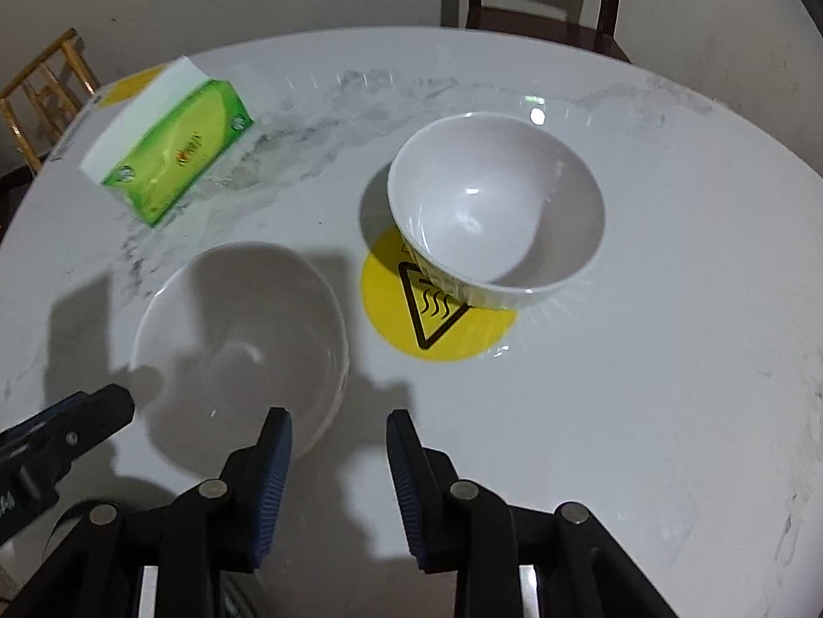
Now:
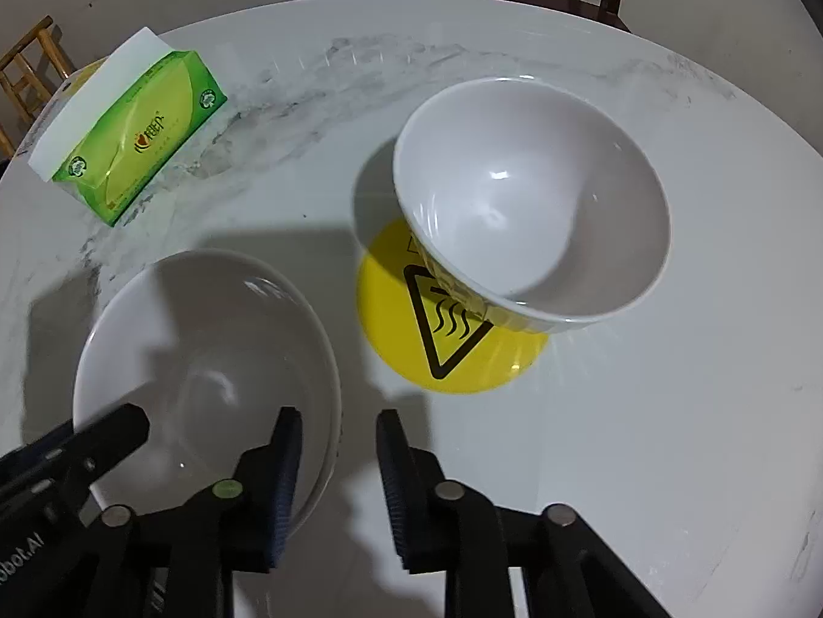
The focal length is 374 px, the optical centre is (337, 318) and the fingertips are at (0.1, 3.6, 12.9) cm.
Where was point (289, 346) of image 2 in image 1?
[308, 322]
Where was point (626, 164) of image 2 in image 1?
[576, 178]
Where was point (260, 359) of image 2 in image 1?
[284, 334]
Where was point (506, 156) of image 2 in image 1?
[481, 176]
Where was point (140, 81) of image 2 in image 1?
[182, 105]
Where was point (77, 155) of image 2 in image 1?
[125, 164]
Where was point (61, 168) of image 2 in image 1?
[111, 175]
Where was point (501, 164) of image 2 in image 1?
[476, 182]
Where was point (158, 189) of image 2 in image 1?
[194, 197]
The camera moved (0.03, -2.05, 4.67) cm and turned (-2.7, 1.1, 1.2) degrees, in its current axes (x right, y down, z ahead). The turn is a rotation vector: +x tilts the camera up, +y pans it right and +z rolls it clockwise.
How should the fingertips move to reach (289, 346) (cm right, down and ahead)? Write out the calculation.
Same point in image 1: (308, 322)
Lens distortion: small
Without the rotation = (308, 322) rotated by (2.7, -1.1, -1.2) degrees = (301, 305)
Parallax in y = 305 - 346 = -41 px
Pixels from centre = 305 - 318 = -13 px
Depth = (focal length × move down - pixels from centre × move ahead) / parallax = (374 × (-2.05) - (-13) × 4.67) / (-41) = (-766.7 - (-60.71)) / (-41) = -705.99 / (-41) = 17.2 cm
Right of the camera = (x - centre x) × depth / focal length = (289 - 337) × 17.2 / 374 = -2.2 cm
Down from the camera = (y - centre y) × depth / focal length = (346 - 318) × 17.2 / 374 = 1.3 cm
Offset = (right, down, depth) - fingertips = (-2.2, 1.3, 17.2) - (0.1, 3.6, 12.9) = (-2.3, -2.3, 4.3) cm
If I closed now, would that point be between the fingertips? no
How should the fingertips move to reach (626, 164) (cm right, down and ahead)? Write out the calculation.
Same point in image 1: (576, 178)
Lens distortion: too large to triangulate
Estimated depth ≈ 11.5 cm
Right of the camera ≈ 12.5 cm
Down from the camera ≈ -6.7 cm
Offset = (right, down, depth) - fingertips = (12.5, -6.7, 11.5) - (0.1, 3.6, 12.9) = (12.4, -10.3, -1.4) cm
If I closed now, would that point be between the fingertips? no
